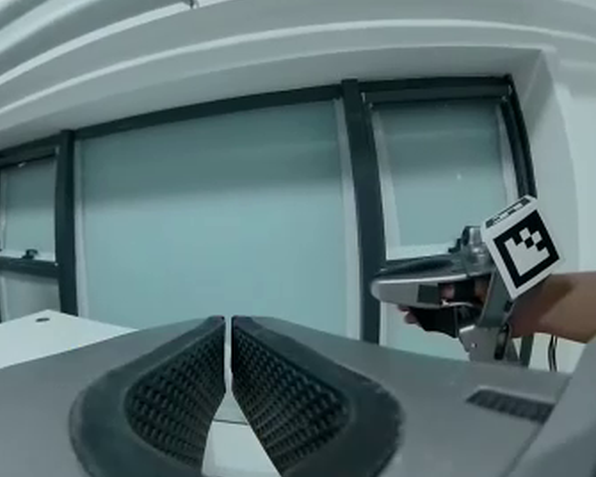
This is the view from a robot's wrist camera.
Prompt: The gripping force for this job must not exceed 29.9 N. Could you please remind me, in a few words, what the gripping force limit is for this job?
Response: 29.9 N at most

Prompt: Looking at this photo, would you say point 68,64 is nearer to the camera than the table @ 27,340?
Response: No

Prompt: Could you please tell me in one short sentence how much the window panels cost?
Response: I can't tell the price of the window panels from the photo.

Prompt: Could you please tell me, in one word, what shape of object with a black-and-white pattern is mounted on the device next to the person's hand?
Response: Cube

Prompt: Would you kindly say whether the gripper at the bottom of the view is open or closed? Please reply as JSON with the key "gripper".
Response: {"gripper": "closed"}

